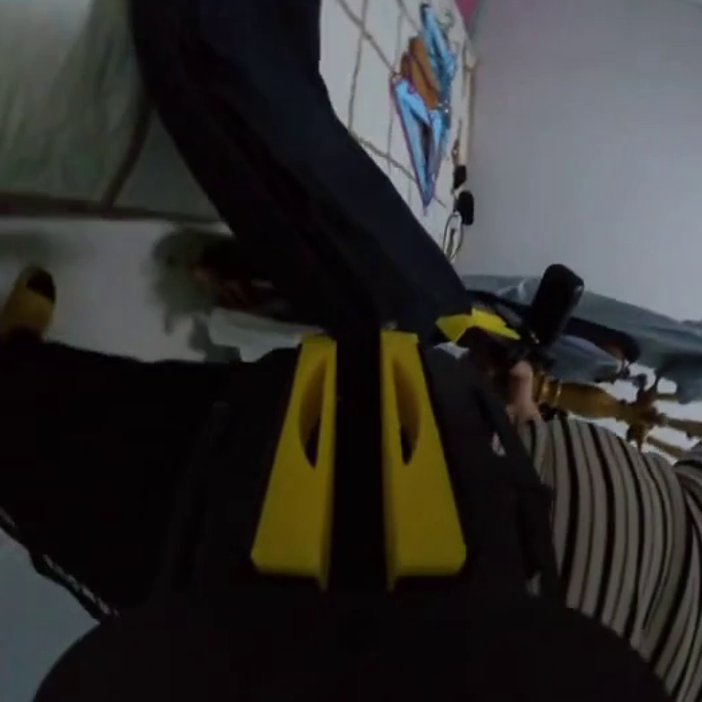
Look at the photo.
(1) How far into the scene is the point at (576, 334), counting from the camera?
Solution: 84.5 centimetres
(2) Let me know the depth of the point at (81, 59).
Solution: 15.9 centimetres
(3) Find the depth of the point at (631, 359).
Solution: 86.5 centimetres
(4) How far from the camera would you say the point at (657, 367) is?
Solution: 91.0 centimetres
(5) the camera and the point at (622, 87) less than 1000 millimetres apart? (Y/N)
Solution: N
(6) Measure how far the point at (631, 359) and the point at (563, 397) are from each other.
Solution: 23.0 centimetres
